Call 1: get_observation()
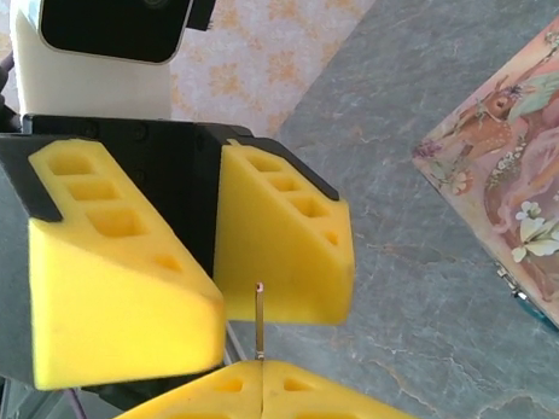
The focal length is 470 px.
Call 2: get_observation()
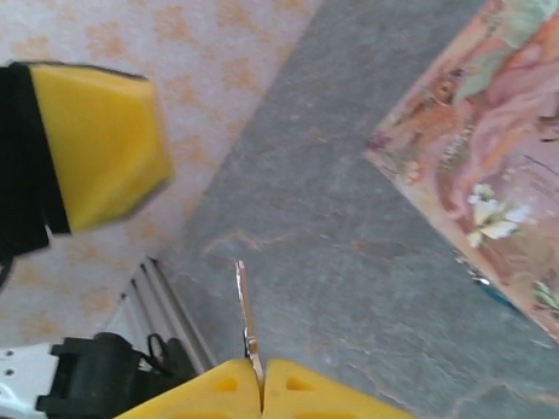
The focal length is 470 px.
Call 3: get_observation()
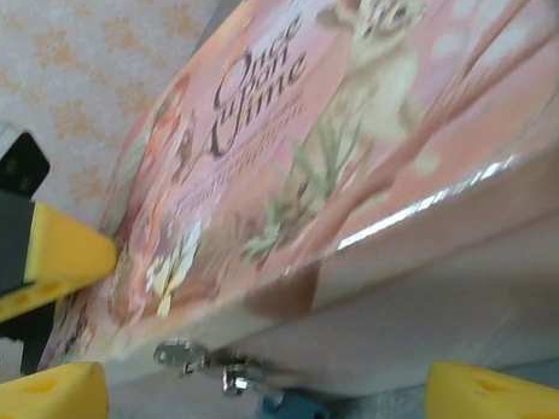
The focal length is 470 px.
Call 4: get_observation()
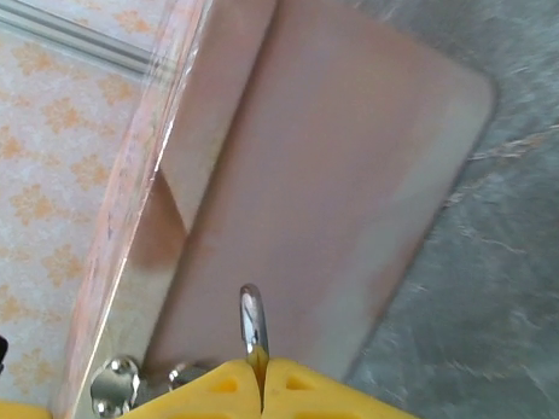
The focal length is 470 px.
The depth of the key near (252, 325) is ten centimetres.
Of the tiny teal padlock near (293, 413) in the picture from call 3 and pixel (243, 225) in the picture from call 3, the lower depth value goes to pixel (243, 225) in the picture from call 3.
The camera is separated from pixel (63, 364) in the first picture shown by nine centimetres.
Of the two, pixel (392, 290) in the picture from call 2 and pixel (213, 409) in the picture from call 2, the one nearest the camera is pixel (213, 409) in the picture from call 2.
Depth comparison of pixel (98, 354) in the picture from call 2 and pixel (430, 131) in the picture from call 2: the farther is pixel (98, 354) in the picture from call 2.
